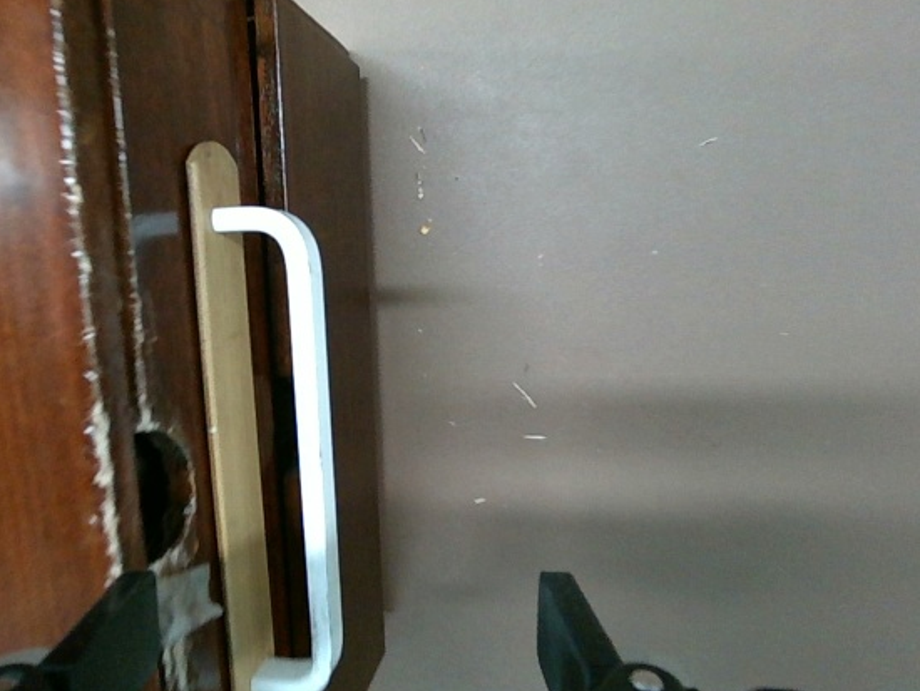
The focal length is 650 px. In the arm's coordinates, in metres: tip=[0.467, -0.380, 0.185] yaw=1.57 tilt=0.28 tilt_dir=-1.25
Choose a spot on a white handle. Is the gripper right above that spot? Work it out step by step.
White handle: at (281, 680)
Spot straight below the gripper: (465, 396)
Gap right in the image ≈ -0.036 m
Gap up in the image ≈ -0.055 m
Image right, in the arm's axes = (cos(yaw), sin(yaw)) = (cos(1.57), sin(1.57)) = (0.001, 1.000)
Image up, in the arm's axes = (-sin(yaw), cos(yaw)) = (-1.000, 0.001)
Move = gap right × image right + gap up × image up = -0.036 × (0.001, 1.000) + (-0.055) × (-1.000, 0.001) = (0.055, -0.036) m
Goal = tip + move = (0.467, -0.380) + (0.055, -0.036) = (0.522, -0.416) m
Distance to move = √(0.055² + (-0.036)²) = 0.066 m
Lined up (within 0.02 m)? 0.066 ≥ 0.02, so no
